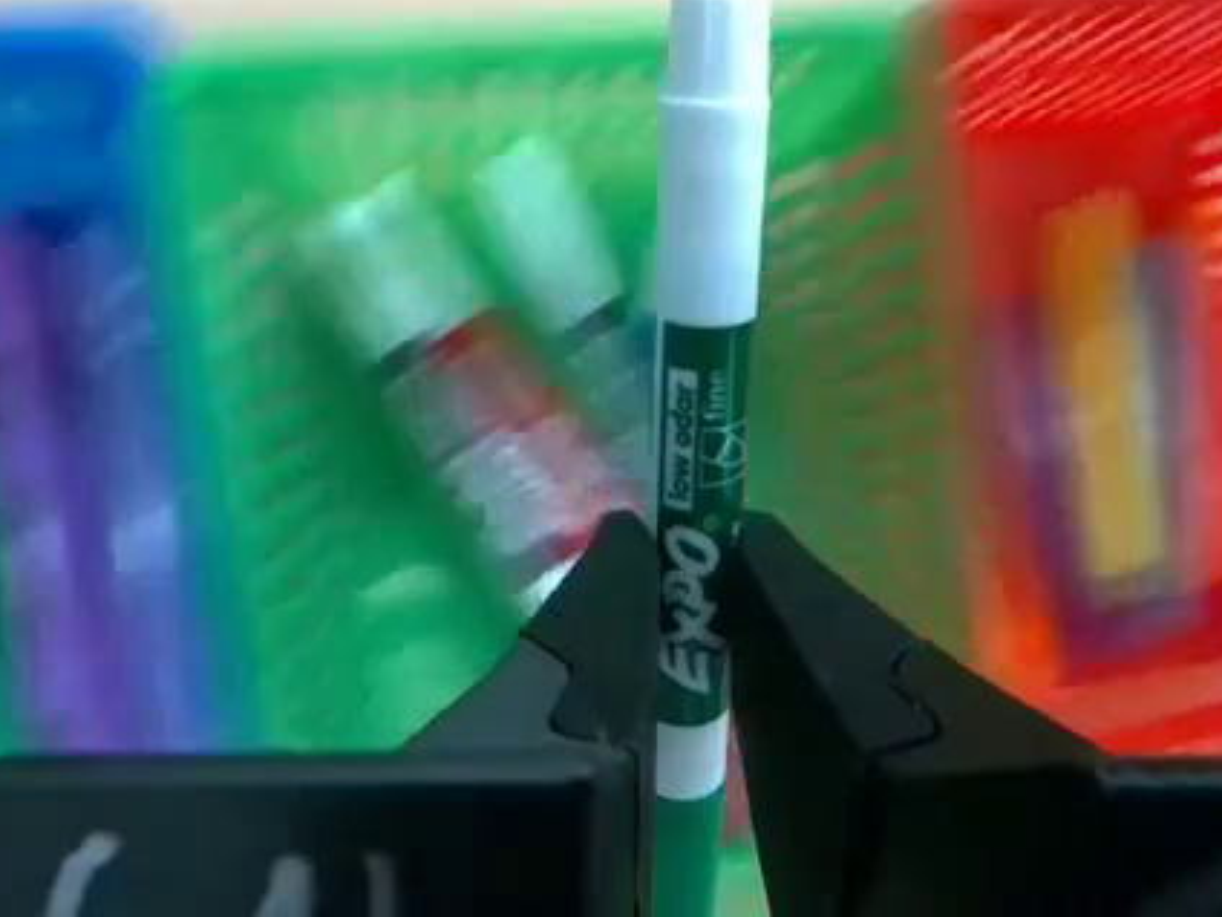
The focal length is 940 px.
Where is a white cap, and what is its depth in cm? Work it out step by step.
Location: (543, 229)
Edge pixels: (502, 154), (590, 309)
Span in pixels = √((590 − 502)² + (309 − 154)²) = 178 px
Actual span ≈ 3.1 cm
Depth = focal length × actual span / span in pixels = 940 × 3.1 / 178 = 16.4 cm
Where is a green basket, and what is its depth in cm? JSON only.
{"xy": [364, 609], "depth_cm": 17.9}
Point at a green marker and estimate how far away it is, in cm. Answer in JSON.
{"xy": [716, 82], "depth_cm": 7.9}
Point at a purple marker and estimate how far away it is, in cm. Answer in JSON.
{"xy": [56, 560], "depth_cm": 15.7}
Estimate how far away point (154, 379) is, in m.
0.160
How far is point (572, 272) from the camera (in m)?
0.170
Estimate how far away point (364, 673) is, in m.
0.179
